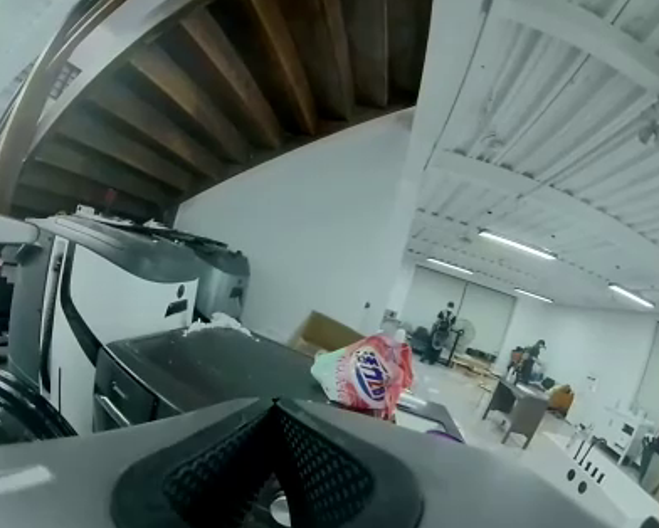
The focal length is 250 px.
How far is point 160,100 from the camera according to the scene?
100.6 centimetres

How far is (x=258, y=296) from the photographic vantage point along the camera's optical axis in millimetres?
1791

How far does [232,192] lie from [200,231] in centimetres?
41.1

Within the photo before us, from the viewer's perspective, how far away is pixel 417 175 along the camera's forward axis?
2.275 metres

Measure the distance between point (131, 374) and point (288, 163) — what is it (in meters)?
1.730

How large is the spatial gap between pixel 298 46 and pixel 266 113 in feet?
1.519

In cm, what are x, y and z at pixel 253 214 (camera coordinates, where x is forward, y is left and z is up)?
(181.6, 56.3, 37.7)

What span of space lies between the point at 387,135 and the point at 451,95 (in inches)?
20.95

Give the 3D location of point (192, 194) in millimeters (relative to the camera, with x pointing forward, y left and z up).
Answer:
(1841, 1100, 588)

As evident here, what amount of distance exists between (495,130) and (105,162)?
2.837 meters

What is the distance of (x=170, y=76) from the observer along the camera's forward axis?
0.889 meters

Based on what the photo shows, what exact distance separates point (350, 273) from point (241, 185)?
105.8cm

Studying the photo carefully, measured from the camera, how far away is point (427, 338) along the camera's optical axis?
581.4 centimetres

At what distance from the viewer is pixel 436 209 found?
3.723m

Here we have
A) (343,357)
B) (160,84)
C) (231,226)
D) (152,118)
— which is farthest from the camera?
(231,226)

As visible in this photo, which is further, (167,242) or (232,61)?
(232,61)

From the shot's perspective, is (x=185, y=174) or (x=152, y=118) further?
(x=185, y=174)

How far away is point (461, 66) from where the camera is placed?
1.100 metres

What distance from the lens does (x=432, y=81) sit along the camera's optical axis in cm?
127.0

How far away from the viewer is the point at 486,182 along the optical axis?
2.351 metres

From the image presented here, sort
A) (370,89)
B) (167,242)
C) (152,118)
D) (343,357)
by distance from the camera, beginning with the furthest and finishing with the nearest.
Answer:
1. (370,89)
2. (152,118)
3. (167,242)
4. (343,357)

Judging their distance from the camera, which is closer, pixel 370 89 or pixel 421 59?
pixel 421 59

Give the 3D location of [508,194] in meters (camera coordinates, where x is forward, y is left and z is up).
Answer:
(2.473, -1.917, 0.735)
